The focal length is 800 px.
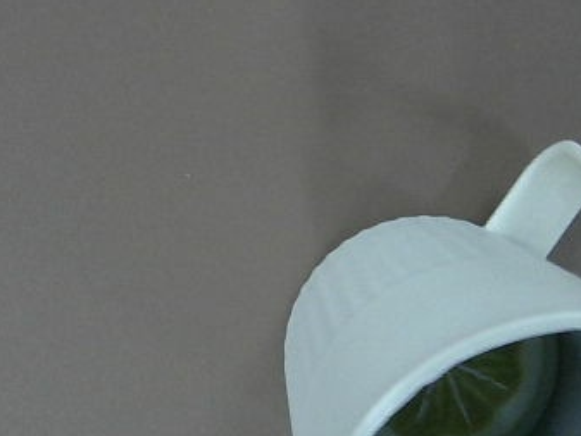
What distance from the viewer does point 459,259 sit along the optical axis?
0.632ft

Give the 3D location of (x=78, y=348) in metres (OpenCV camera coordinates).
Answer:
(-0.058, 0.036, 0.220)

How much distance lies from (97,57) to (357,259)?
8.5 cm

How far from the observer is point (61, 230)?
0.214 metres

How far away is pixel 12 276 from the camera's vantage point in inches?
8.46

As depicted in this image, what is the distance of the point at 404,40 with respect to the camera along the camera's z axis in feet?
0.696

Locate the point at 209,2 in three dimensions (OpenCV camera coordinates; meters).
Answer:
(-0.021, -0.056, 0.206)

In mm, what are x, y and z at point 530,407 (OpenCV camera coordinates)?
(66, 52, 224)

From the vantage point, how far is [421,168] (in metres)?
0.219

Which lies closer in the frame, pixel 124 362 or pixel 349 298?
pixel 349 298

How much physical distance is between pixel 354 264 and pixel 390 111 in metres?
0.043

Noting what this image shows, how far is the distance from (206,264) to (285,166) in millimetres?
35

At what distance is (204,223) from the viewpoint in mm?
217

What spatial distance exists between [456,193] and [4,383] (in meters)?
0.135

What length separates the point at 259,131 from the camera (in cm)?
21.3

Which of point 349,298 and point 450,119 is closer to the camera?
point 349,298

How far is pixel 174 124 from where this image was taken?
0.692ft

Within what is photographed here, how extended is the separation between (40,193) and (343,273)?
0.271ft

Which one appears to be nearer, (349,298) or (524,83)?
(349,298)

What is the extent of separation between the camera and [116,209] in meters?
0.214

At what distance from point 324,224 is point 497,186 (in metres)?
0.049
